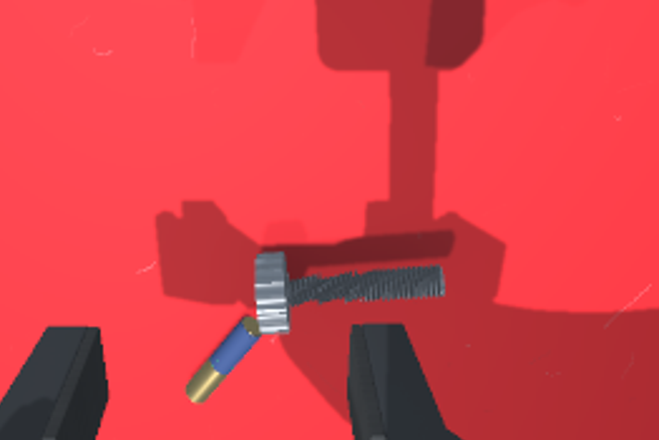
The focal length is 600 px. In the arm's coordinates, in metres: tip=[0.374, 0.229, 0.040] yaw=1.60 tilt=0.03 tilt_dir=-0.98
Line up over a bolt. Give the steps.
Bolt: at (333, 287)
Where the gripper would land: (251, 171)
Gap right in the picture ≈ 0.029 m
Gap up in the picture ≈ -0.037 m
Picture right, in the arm's axes = (cos(yaw), sin(yaw)) = (cos(1.60), sin(1.60)) = (-0.029, 1.000)
Picture up, in the arm's axes = (-sin(yaw), cos(yaw)) = (-1.000, -0.029)
Move = gap right · picture right + gap up · picture up = 0.029 · (-0.029, 1.000) + (-0.037) · (-1.000, -0.029) = (0.036, 0.030) m
Target = tip + move = (0.374, 0.229) + (0.036, 0.030) = (0.410, 0.259) m
Length of the move = √(0.036² + 0.030²) = 0.047 m
Lined up before moving (within 0.02 m)? 0.047 ≥ 0.02, so no
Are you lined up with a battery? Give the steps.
Battery: at (222, 360)
Where the gripper would land: (251, 171)
Gap right in the picture ≈ -0.012 m
Gap up in the picture ≈ -0.079 m
Picture right, in the arm's axes = (cos(yaw), sin(yaw)) = (cos(1.60), sin(1.60)) = (-0.029, 1.000)
Picture up, in the arm's axes = (-sin(yaw), cos(yaw)) = (-1.000, -0.029)
Move = gap right · picture right + gap up · picture up = -0.012 · (-0.029, 1.000) + (-0.079) · (-1.000, -0.029) = (0.079, -0.010) m
Target = tip + move = (0.374, 0.229) + (0.079, -0.010) = (0.453, 0.219) m
Length of the move = √(0.079² + (-0.010)²) = 0.080 m
Lined up (within 0.02 m)? 0.080 ≥ 0.02, so no
